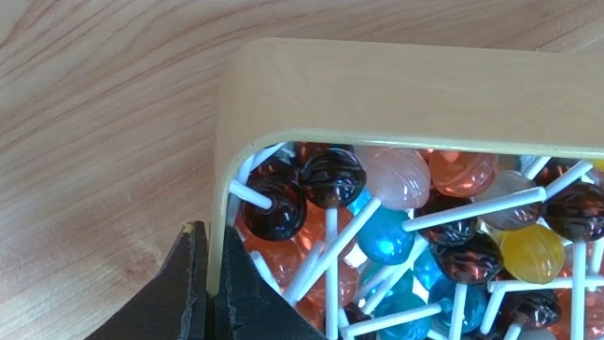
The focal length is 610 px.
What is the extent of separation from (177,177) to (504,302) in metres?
0.100

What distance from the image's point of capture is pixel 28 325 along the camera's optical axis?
0.614ft

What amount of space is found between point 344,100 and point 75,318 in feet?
0.424

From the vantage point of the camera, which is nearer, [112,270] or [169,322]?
[169,322]

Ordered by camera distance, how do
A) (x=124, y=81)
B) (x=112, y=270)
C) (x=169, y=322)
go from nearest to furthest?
(x=169, y=322), (x=124, y=81), (x=112, y=270)

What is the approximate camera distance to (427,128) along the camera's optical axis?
108 mm

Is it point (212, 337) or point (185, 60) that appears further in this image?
point (185, 60)

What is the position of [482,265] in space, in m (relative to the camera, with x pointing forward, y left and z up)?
(0.163, -0.045, -0.025)

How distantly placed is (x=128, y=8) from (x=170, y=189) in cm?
5.7

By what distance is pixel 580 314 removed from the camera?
170 mm

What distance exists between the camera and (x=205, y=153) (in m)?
0.188

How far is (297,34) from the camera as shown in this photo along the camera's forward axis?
18.4 centimetres

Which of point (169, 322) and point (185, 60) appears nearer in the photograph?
point (169, 322)

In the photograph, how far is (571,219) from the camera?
0.530 feet

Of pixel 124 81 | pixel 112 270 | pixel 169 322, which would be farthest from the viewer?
pixel 112 270

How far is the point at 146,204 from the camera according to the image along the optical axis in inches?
7.34

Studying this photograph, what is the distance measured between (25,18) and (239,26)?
0.060m

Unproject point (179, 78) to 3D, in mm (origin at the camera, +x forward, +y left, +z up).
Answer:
(175, 36, 27)

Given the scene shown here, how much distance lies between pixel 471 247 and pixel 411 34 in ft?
0.237

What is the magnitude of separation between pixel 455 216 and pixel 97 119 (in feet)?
0.332

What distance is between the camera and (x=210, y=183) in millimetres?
192

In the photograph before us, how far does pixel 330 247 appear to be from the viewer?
0.491 ft

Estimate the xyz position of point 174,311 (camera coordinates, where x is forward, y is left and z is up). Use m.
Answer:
(0.089, 0.019, -0.021)
